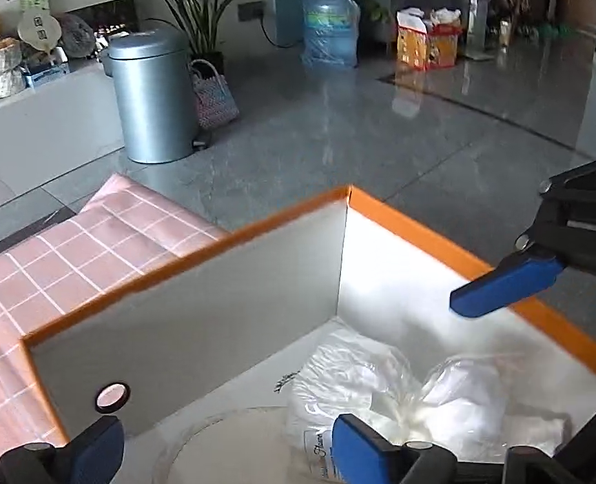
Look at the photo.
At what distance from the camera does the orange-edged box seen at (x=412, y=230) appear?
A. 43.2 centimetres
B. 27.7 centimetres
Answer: B
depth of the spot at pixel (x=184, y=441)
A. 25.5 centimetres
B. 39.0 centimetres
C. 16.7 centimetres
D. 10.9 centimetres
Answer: A
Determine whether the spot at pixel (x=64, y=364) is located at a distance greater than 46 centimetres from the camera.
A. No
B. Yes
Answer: A
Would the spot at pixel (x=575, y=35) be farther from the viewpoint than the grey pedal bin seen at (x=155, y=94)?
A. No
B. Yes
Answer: B
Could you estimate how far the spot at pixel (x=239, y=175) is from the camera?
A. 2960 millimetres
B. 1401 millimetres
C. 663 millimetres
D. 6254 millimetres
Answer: B
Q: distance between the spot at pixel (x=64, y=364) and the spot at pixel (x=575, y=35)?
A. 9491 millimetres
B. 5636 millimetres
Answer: B
